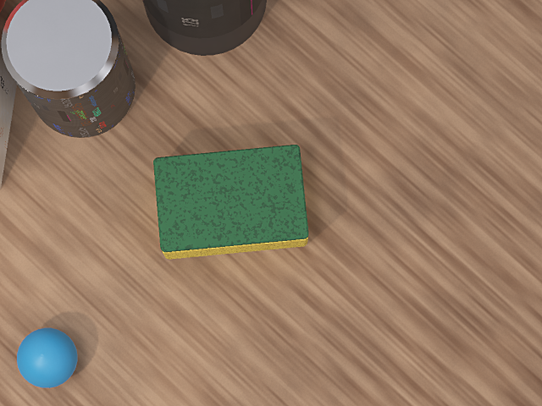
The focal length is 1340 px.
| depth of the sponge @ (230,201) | 89.1 cm |
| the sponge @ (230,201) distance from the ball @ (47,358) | 15.8 cm |
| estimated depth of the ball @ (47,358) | 87.0 cm |
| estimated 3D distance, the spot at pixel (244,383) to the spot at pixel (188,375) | 3.8 cm |
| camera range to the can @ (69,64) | 83.5 cm |
